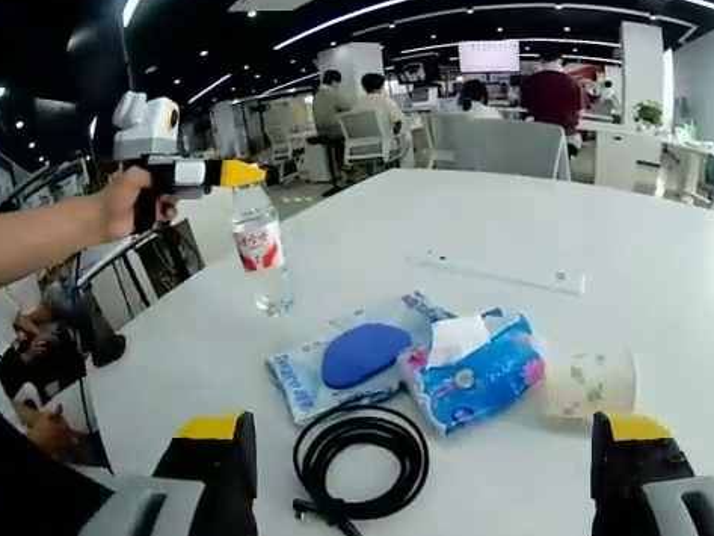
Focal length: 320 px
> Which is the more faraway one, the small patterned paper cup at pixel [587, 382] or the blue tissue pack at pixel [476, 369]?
blue tissue pack
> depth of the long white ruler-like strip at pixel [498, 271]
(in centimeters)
47.5
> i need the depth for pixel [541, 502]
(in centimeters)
17.5
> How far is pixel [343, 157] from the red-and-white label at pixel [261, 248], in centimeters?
357.7
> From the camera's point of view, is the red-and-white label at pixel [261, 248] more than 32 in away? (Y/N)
N.
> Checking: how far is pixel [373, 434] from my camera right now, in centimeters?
27.4
